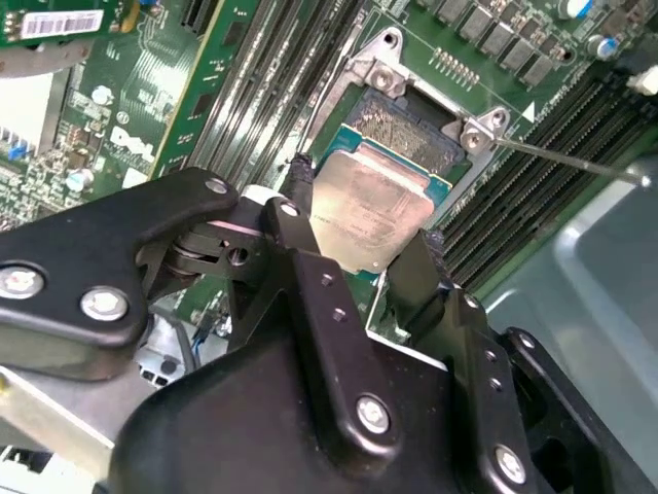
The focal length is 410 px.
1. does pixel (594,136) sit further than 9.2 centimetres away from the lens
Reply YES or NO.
YES
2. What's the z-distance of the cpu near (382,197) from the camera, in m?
0.141 metres
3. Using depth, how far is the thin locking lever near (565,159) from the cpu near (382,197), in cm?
6.0 centimetres
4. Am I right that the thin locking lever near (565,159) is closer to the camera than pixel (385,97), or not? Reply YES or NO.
YES
